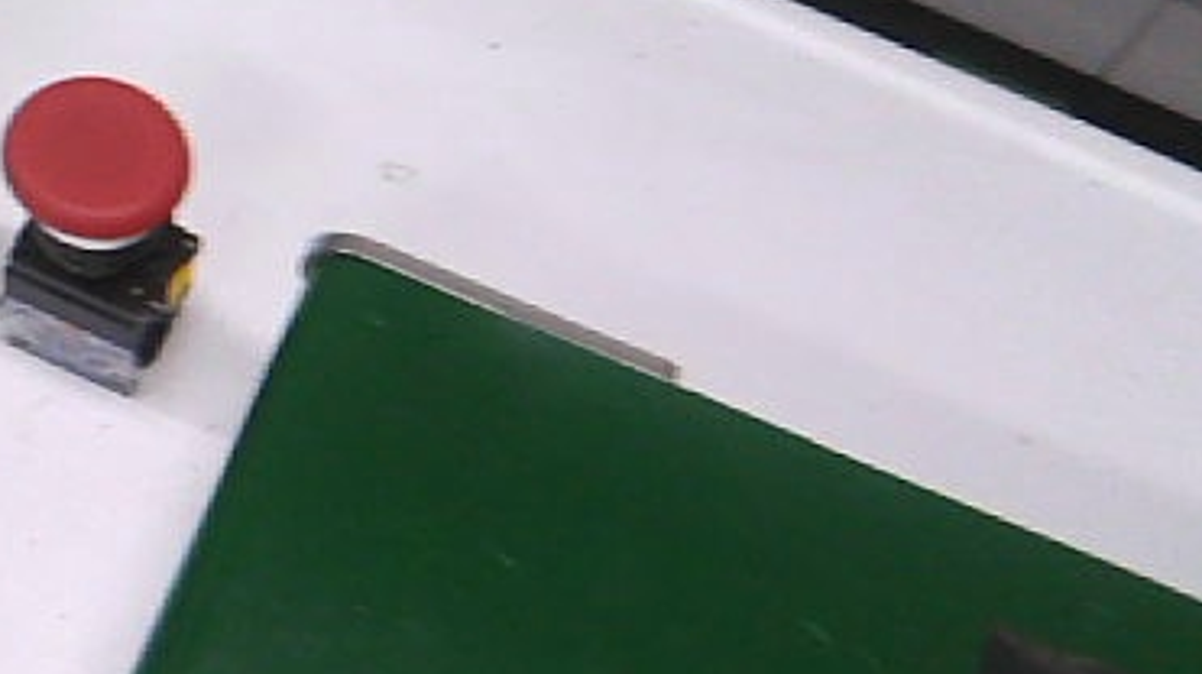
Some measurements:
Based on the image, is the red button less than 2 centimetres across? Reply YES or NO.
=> NO
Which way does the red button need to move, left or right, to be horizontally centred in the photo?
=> right
